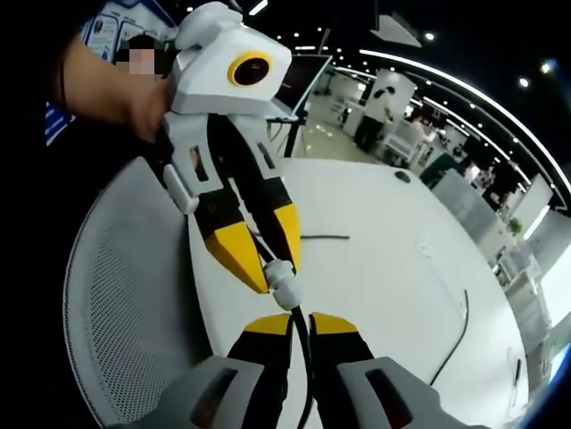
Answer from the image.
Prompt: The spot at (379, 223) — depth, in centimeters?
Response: About 51.9 centimetres from the camera.

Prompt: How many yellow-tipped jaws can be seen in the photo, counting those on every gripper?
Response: Four

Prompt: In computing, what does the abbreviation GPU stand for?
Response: Graphics processing unit

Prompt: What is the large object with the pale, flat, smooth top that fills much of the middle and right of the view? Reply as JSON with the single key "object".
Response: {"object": "table"}

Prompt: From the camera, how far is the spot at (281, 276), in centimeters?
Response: 11.4 centimetres or so.

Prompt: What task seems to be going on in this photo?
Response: Two grippers seem to be handling a small white part together with a thin black cable.

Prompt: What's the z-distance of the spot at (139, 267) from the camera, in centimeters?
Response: Somewhere near 19.2 centimetres.

